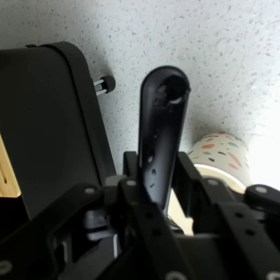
### Which is closer to the camera if you compare the slotted holder located at [34, 116] and the black spoon located at [162, 103]? Tell me briefly.
The black spoon, I think.

### Tell which is farther away: the spot at [189, 48] or the spot at [52, 259]. Answer in a sentence.
It would be the spot at [189, 48].

### Is the spot at [125, 256] nearer to the point the photo was taken from than the spot at [42, 205]? Write 1 for yes and 0 for no.
1

### Depth-wise, which is further back, the spot at [66, 102] or the spot at [223, 76]? Tell me briefly.
The spot at [223, 76], I'd say.

### how far away is the spot at [125, 256] from the spot at [223, 76]
Round it. Tell me briefly.
Looks like 10 inches.

### Under 4.8 inches from the camera, the spot at [45, 229]? Write 1 for yes and 0 for no.
1

